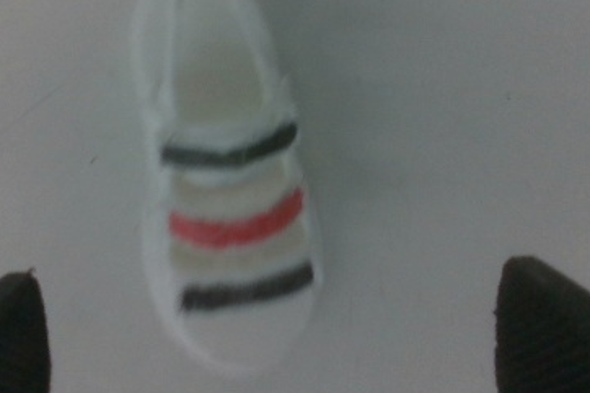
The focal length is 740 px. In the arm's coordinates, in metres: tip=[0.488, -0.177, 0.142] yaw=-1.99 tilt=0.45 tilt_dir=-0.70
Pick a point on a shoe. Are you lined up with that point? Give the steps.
Shoe: at (224, 227)
Where the gripper would land: (222, 238)
Gap right in the picture ≈ 0.001 m
Gap up in the picture ≈ 0.004 m
Picture right, in the arm's axes = (cos(yaw), sin(yaw)) = (cos(-1.99), sin(-1.99)) = (-0.407, -0.913)
Picture up, in the arm's axes = (-sin(yaw), cos(yaw)) = (0.913, -0.407)
Move = gap right × picture right + gap up × picture up = 0.001 × (-0.407, -0.913) + 0.004 × (0.913, -0.407) = (0.003, -0.003) m
New position = tip + move = (0.488, -0.177) + (0.003, -0.003) = (0.491, -0.180) m
Distance to move = √(0.003² + (-0.003)²) = 0.004 m
Lined up (within 0.02 m)? 0.004 < 0.02, so yes
